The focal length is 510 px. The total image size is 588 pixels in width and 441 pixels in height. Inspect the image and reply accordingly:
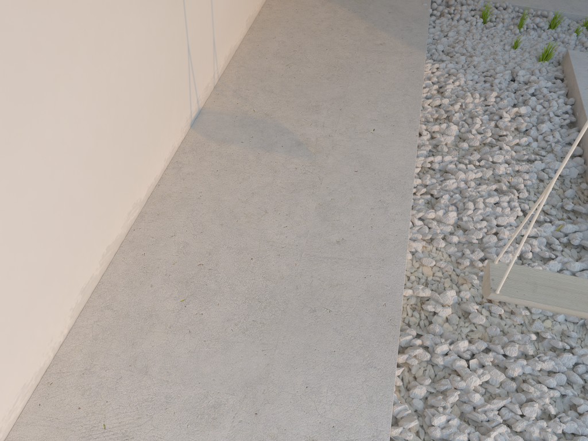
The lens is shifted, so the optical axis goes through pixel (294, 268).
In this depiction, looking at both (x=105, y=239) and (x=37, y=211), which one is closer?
(x=37, y=211)

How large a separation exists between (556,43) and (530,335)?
238cm

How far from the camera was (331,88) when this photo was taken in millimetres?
2726

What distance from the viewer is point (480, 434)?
1.59 m

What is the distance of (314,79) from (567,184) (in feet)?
4.56

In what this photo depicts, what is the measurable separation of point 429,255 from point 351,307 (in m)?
0.47

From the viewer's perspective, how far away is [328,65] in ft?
9.44

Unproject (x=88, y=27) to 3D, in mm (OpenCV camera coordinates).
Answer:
(-581, -681, 1436)

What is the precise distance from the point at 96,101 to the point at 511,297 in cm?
135

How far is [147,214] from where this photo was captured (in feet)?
6.70

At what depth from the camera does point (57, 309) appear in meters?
1.57

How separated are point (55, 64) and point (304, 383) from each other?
45.3 inches

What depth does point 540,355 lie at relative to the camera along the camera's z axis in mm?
1768

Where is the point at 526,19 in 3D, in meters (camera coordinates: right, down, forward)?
(1.55, -1.67, 3.39)

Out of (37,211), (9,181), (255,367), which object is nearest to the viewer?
(9,181)

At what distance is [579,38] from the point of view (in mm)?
3324

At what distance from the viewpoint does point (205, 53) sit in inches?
95.3

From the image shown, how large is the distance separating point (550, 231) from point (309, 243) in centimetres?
105

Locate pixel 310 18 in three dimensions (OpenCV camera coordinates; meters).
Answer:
(0.11, -1.59, 3.23)

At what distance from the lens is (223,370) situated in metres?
1.62

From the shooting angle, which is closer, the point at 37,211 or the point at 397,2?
the point at 37,211

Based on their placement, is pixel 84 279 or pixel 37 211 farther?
pixel 84 279

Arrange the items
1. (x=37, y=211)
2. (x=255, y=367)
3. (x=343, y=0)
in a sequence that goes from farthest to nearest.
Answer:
(x=343, y=0), (x=255, y=367), (x=37, y=211)
